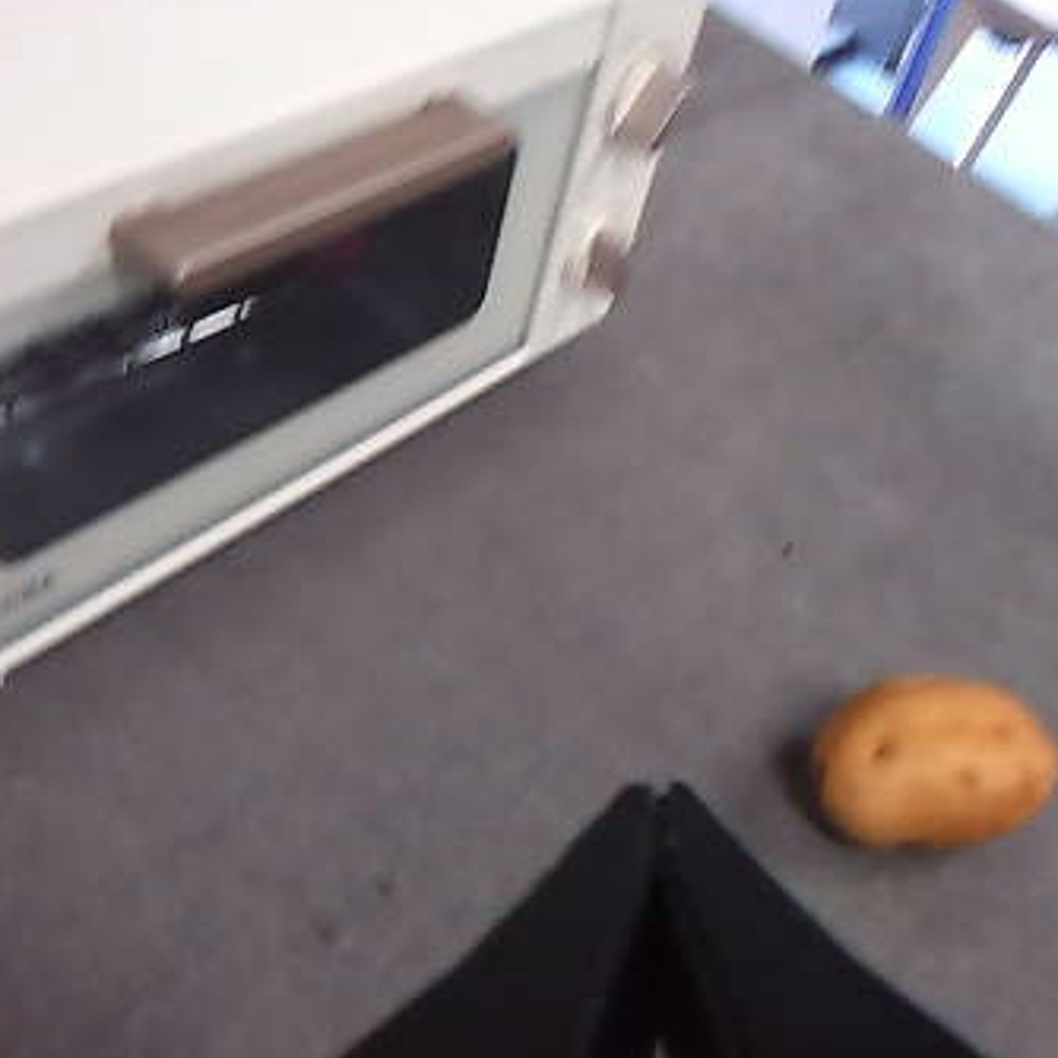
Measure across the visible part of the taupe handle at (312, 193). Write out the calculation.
Actual size ≈ 2.5 cm
Edge pixels: (300, 160), (328, 238)
Size in pixels = √((328 - 300)² + (238 - 160)²) = 83 px
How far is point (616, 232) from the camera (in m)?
0.613
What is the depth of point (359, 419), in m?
0.561
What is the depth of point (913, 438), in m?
0.720
